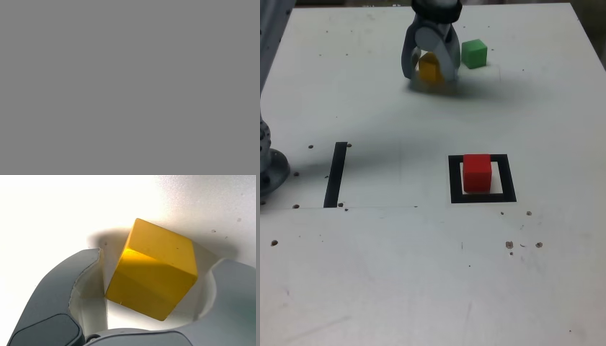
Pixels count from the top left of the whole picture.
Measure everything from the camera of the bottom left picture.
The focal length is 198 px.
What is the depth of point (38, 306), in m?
0.08
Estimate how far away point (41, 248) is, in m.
0.17
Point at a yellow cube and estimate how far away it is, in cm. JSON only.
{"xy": [153, 274], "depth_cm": 10.1}
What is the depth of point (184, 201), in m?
0.12
